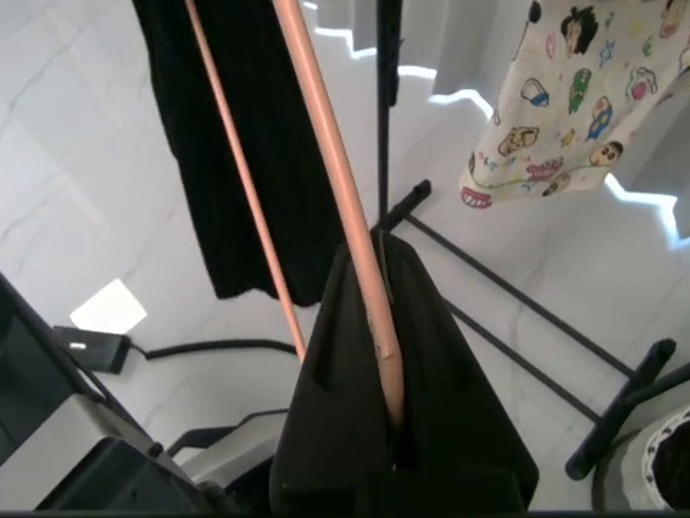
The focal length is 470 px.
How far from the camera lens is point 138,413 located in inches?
41.18

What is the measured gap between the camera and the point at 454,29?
1501mm

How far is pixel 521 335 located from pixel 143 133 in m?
1.256

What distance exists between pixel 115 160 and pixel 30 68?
0.588 m

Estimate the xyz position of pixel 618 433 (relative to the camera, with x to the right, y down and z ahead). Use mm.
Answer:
(577, 369, 977)

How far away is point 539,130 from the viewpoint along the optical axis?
22.31 inches

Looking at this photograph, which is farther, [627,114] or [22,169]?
[22,169]

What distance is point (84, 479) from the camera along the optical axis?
349 millimetres

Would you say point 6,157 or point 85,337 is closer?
point 85,337

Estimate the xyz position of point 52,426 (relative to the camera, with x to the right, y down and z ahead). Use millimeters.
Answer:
(-236, 135, 361)

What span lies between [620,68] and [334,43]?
1.265m

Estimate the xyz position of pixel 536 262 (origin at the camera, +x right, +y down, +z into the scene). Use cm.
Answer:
(49.5, 0.8, 120.4)

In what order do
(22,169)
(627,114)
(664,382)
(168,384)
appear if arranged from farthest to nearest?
(22,169), (168,384), (664,382), (627,114)

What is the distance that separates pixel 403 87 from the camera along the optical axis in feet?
4.946

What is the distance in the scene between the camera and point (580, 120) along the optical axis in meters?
0.567

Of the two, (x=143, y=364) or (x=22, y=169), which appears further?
(x=22, y=169)

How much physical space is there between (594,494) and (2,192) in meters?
1.722

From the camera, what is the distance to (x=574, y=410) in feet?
3.357

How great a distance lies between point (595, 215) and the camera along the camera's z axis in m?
1.249

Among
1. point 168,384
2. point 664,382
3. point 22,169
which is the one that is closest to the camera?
point 664,382

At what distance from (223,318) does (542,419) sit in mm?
781

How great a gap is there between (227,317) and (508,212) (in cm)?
80.2

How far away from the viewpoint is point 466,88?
1.479m
